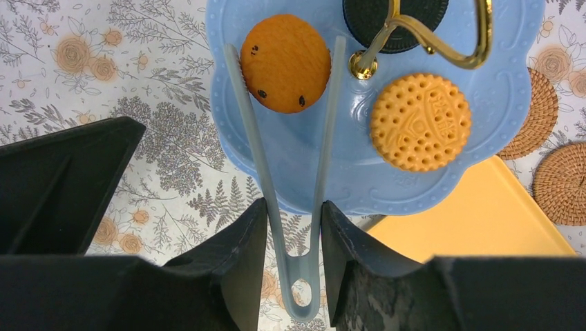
[request] Whether the yellow tray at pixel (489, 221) is to the gripper's right. True or false?
[reply] true
[request] Along the tool's pointing axis, how far past the tip is the yellow tray in cm? Digits only.
[reply] 9.8
[request] How far is the orange biscuit at pixel (421, 115) laterally from where the fingertips are in cm? Digits only. Positive means right.
[reply] 6.0
[request] How much approach distance remains between the fingertips and the orange biscuit at pixel (421, 115) in cm? Digits only.
[reply] 2.8
